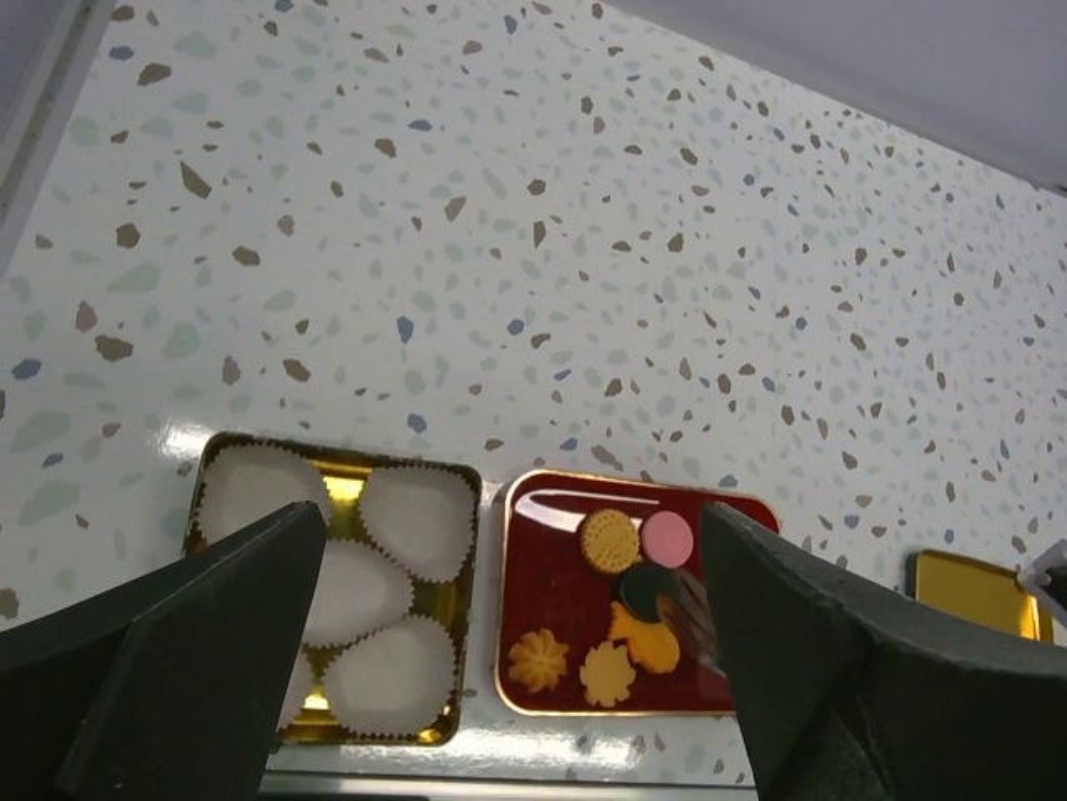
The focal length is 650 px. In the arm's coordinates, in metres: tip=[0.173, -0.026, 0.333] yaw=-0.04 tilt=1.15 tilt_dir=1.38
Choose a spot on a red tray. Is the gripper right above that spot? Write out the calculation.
Red tray: pixel (554, 591)
Where the gripper would land: (376, 567)
Gap right in the picture ≈ 0.131 m
Gap up in the picture ≈ -0.014 m
Picture right, in the arm's axes = (cos(yaw), sin(yaw)) = (cos(-0.04), sin(-0.04)) = (0.999, -0.040)
Picture up, in the arm's axes = (-sin(yaw), cos(yaw)) = (0.040, 0.999)
Move = gap right × picture right + gap up × picture up = 0.131 × (0.999, -0.040) + (-0.014) × (0.040, 0.999) = (0.130, -0.019) m
New position = tip + move = (0.173, -0.026) + (0.130, -0.019) = (0.303, -0.045) m
Length of the move = √(0.130² + (-0.019)²) = 0.131 m
Lined up (within 0.02 m)? 0.131 ≥ 0.02, so no
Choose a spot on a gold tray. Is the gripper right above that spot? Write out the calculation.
Gold tray: pixel (345, 468)
Where the gripper would land: (376, 567)
Gap right in the picture ≈ -0.025 m
Gap up in the picture ≈ 0.063 m
Picture right, in the arm's axes = (cos(yaw), sin(yaw)) = (cos(-0.04), sin(-0.04)) = (0.999, -0.040)
Picture up, in the arm's axes = (-sin(yaw), cos(yaw)) = (0.040, 0.999)
Move = gap right × picture right + gap up × picture up = -0.025 × (0.999, -0.040) + 0.063 × (0.040, 0.999) = (-0.022, 0.064) m
New position = tip + move = (0.173, -0.026) + (-0.022, 0.064) = (0.151, 0.038) m
Length of the move = √((-0.022)² + 0.064²) = 0.068 m
Lined up (within 0.02 m)? 0.068 ≥ 0.02, so no
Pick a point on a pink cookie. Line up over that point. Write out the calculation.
Pink cookie: pixel (664, 533)
Where the gripper would land: (376, 567)
Gap right in the picture ≈ 0.222 m
Gap up in the picture ≈ 0.030 m
Picture right, in the arm's axes = (cos(yaw), sin(yaw)) = (cos(-0.04), sin(-0.04)) = (0.999, -0.040)
Picture up, in the arm's axes = (-sin(yaw), cos(yaw)) = (0.040, 0.999)
Move = gap right × picture right + gap up × picture up = 0.222 × (0.999, -0.040) + 0.030 × (0.040, 0.999) = (0.223, 0.021) m
New position = tip + move = (0.173, -0.026) + (0.223, 0.021) = (0.396, -0.005) m
Length of the move = √(0.223² + 0.021²) = 0.224 m
Lined up before moving (within 0.02 m)? 0.224 ≥ 0.02, so no
